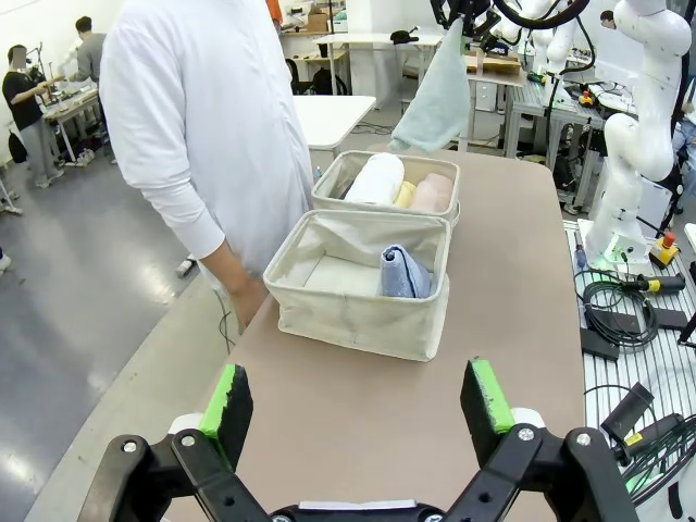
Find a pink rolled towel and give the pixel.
(432, 194)
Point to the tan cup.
I don't see a tan cup.
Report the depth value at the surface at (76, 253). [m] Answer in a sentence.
It's 2.438 meters away.
